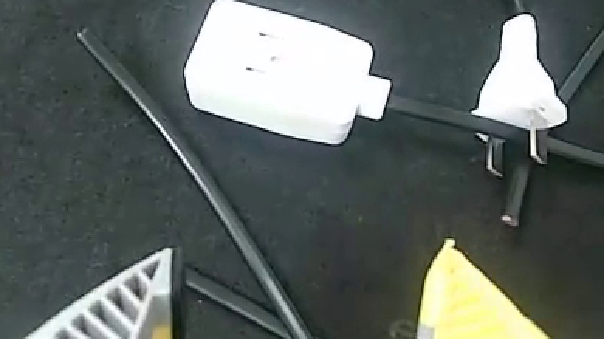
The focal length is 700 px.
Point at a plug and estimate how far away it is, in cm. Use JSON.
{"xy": [288, 76], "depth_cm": 19.6}
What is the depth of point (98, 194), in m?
0.208
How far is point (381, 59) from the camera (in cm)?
21.8
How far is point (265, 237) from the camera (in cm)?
20.1
